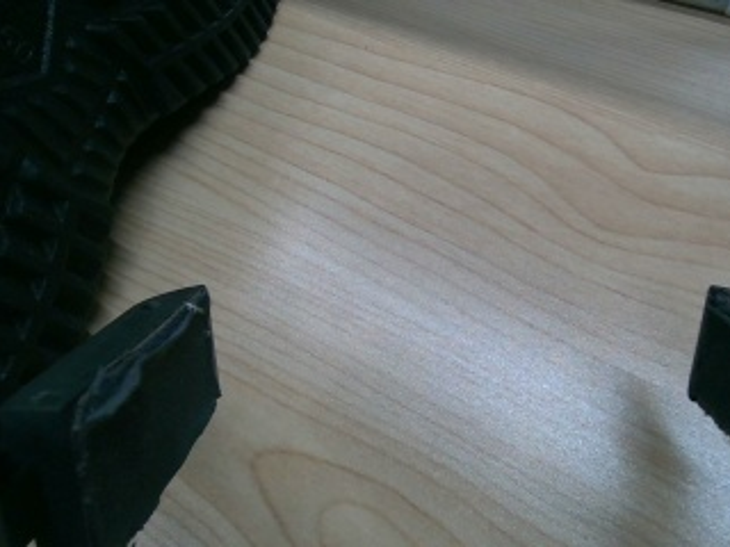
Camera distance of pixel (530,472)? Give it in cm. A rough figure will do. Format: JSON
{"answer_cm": 10}
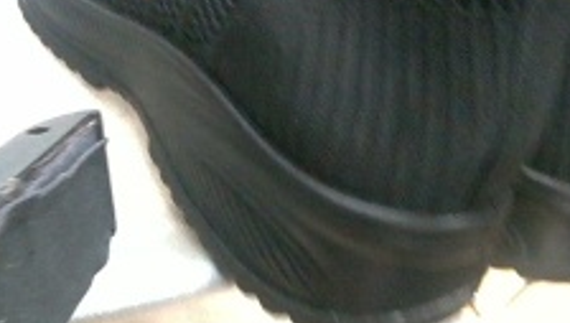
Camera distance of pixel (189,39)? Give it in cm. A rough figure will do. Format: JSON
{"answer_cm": 17}
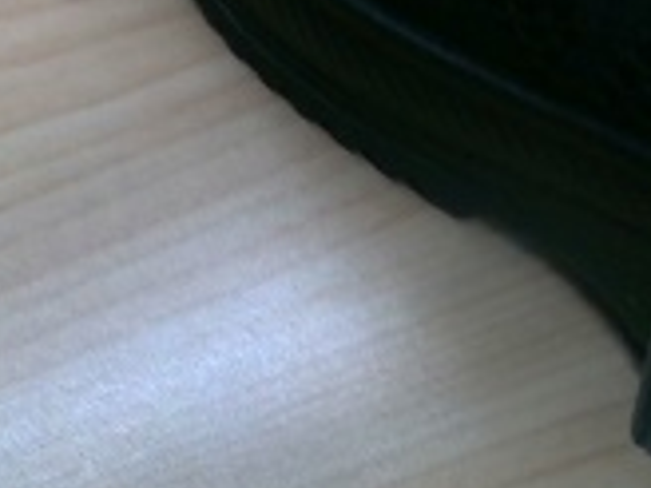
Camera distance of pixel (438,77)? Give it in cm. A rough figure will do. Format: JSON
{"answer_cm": 14}
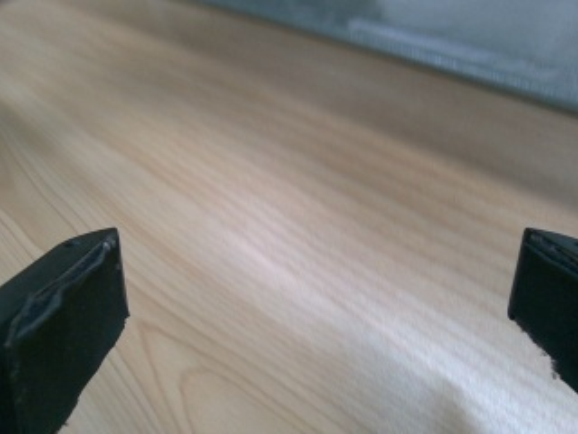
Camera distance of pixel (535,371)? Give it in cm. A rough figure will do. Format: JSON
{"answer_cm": 13}
